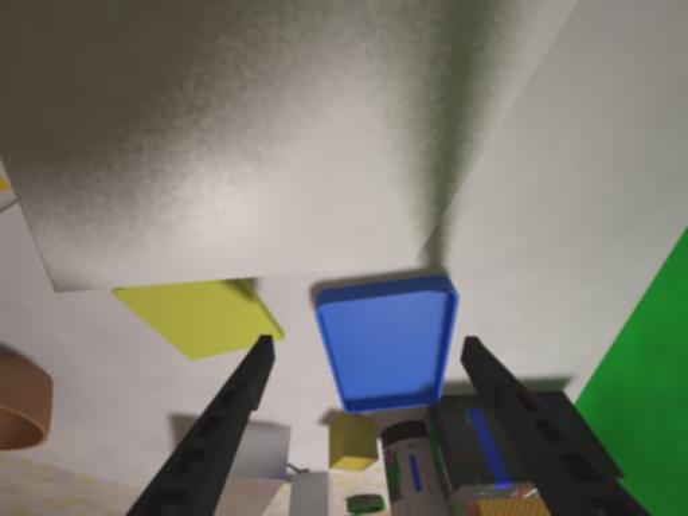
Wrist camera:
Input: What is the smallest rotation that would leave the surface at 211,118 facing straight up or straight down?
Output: About 26°.
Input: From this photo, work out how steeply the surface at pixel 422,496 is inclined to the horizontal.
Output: About 90°.
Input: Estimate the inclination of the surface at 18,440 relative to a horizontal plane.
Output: About 62°.
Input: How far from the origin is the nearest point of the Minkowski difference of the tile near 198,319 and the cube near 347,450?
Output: About 123 millimeters.
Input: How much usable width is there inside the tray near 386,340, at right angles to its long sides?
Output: About 73 millimeters.
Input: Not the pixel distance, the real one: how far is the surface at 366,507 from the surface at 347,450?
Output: About 358 millimeters.
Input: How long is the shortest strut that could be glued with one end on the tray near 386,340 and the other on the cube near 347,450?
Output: About 27 millimeters.
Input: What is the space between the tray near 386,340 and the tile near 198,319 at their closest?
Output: About 25 millimeters.
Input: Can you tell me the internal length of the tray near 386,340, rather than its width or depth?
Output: About 126 millimeters.
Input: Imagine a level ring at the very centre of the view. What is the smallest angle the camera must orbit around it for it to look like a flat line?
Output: About 53°.
